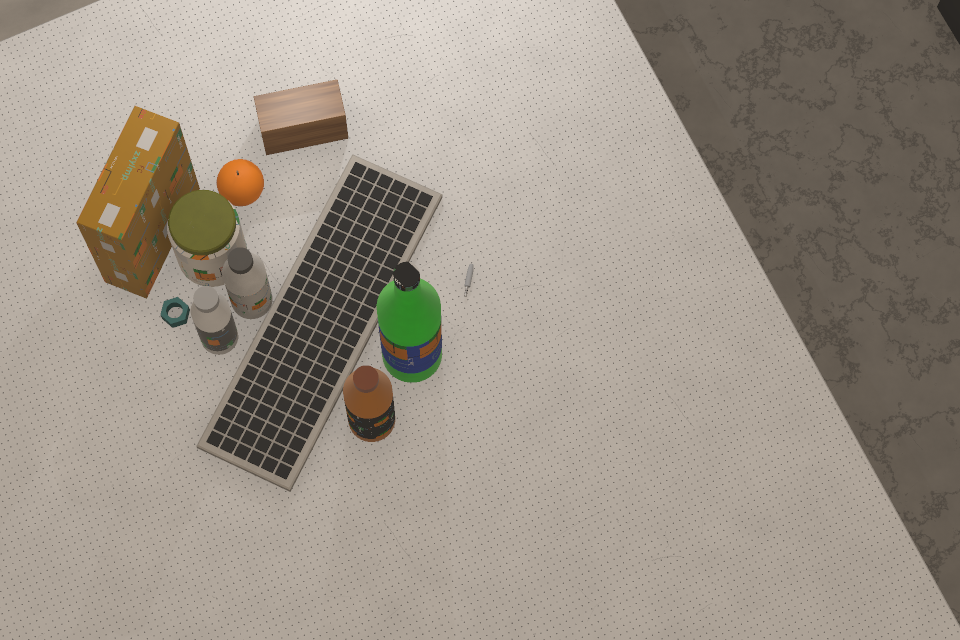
<question>the block near x=301, y=117 further than 4.8 feet from cam
Write 1 for yes and 0 for no.</question>
<answer>1</answer>
<question>What's the distance from my viewpoint to the surface at x=517, y=466, in feet? Leave out the unit.</question>
<answer>8.6</answer>
<question>distance camera the nut near x=172, y=304
(in feet) Leave out the unit.</question>
<answer>8.7</answer>
<question>Distance of the bottle near x=369, y=404 from the lens, in feet? Leave out the unit.</question>
<answer>8.2</answer>
<question>Is the surface at x=787, y=258 further away from the camera than the surface at x=228, y=334? Write 1 for yes and 0 for no.</question>
<answer>1</answer>
<question>i need the depth for the surface at x=405, y=178
(in feet) Leave out the unit.</question>
<answer>8.9</answer>
